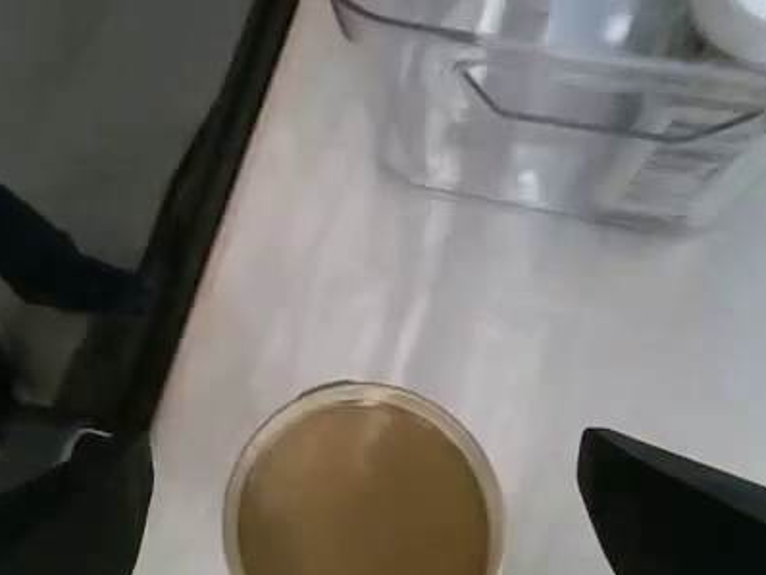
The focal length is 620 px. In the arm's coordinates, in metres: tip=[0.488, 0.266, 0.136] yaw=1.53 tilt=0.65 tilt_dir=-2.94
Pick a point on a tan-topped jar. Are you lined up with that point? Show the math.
Tan-topped jar: pixel (358, 524)
Where the gripper would land, going straight down: (376, 464)
Offset right in the picture ≈ -0.004 m
Offset up in the picture ≈ -0.011 m
Picture right, in the arm's axes = (cos(yaw), sin(yaw)) = (cos(1.53), sin(1.53)) = (0.041, 0.999)
Picture up, in the arm's axes = (-sin(yaw), cos(yaw)) = (-0.999, 0.041)
Move = offset right × picture right + offset up × picture up = -0.004 × (0.041, 0.999) + (-0.011) × (-0.999, 0.041) = (0.011, -0.004) m
Goal = tip + move = (0.488, 0.266) + (0.011, -0.004) = (0.499, 0.262) m
Length of the move = √(0.011² + (-0.004)²) = 0.012 m
Lined up (within 0.02 m)? 0.012 < 0.02, so yes
